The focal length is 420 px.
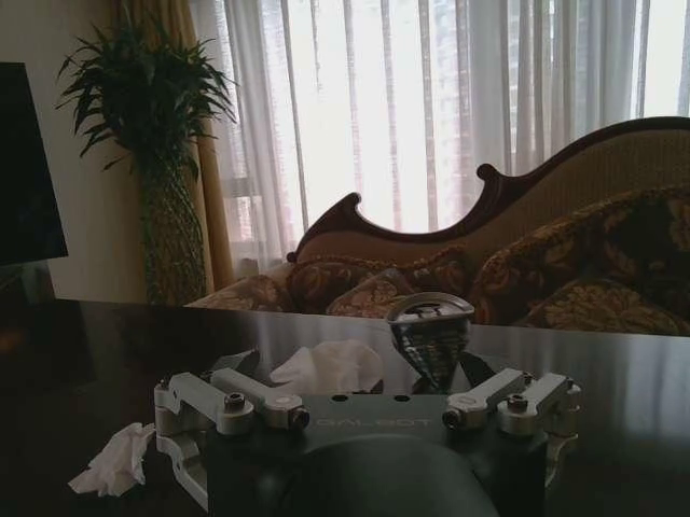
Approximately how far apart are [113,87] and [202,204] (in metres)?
0.887

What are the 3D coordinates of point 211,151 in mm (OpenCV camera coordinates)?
(-807, -690, 2633)

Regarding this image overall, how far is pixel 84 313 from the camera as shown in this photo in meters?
0.689

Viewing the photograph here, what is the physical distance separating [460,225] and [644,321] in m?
0.728

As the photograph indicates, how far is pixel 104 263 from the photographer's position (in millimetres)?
2599

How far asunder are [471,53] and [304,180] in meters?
1.097

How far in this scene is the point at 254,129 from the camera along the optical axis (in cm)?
255.9

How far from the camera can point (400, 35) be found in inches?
83.36

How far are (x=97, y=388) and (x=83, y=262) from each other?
240.3 centimetres

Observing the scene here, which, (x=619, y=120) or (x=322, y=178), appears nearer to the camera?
(x=619, y=120)

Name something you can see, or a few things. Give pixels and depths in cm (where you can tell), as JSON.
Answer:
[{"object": "larger wad", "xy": [329, 367], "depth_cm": 36.7}, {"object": "smaller wad", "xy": [116, 458]}, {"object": "desk", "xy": [87, 357], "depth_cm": 51.5}, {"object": "can", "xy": [430, 343]}]

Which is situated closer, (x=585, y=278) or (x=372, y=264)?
(x=585, y=278)

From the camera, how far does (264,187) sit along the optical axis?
8.601 ft

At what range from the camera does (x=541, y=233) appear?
1351 millimetres

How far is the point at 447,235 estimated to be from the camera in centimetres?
165.7

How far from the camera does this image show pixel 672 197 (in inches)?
45.71

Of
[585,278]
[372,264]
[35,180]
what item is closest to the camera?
[585,278]

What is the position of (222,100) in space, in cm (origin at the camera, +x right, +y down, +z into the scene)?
(-61.8, -84.2, 219.8)
